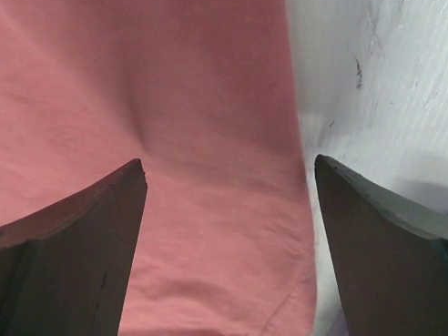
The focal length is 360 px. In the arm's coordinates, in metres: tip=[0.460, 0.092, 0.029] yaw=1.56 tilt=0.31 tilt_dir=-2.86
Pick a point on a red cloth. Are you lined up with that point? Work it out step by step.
Red cloth: at (114, 28)
Spot straight below the gripper: (232, 147)
Error right in the image ≈ -0.044 m
Error up in the image ≈ 0.054 m
Image right, in the arm's axes = (cos(yaw), sin(yaw)) = (cos(1.56), sin(1.56)) = (0.011, 1.000)
Image up, in the arm's axes = (-sin(yaw), cos(yaw)) = (-1.000, 0.011)
Move = error right × image right + error up × image up = -0.044 × (0.011, 1.000) + 0.054 × (-1.000, 0.011) = (-0.054, -0.043) m
Target = tip + move = (0.460, 0.092) + (-0.054, -0.043) = (0.406, 0.049) m
Distance to move = √((-0.054)² + (-0.043)²) = 0.069 m
Lined up (within 0.02 m)? 0.069 ≥ 0.02, so no
